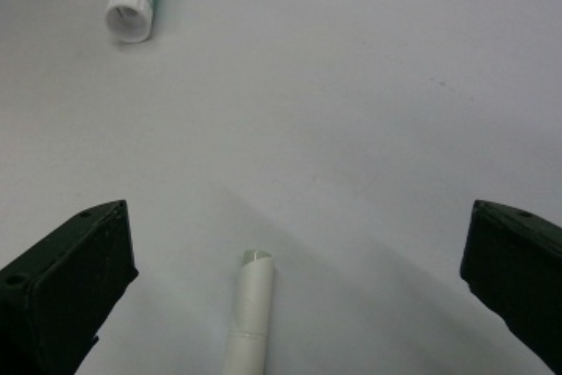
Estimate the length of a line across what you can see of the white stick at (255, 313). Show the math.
Physical size ~ 1.3 cm
Edge pixels: (232, 311), (269, 315)
Apparent size = sqrt((269 - 232)**2 + (315 - 311)**2) = 37 px
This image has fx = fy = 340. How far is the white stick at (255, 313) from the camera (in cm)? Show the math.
Distance from the camera = focal length * physical size / apparent size = 340 * 1.3 / 37 = 11.9 cm
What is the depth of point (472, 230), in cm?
8.3
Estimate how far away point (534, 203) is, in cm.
12.7
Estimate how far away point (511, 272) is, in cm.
7.3
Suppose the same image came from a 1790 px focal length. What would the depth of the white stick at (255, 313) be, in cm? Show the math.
Distance from the camera = focal length * physical size / apparent size = 1790 * 1.3 / 37 = 62.9 cm
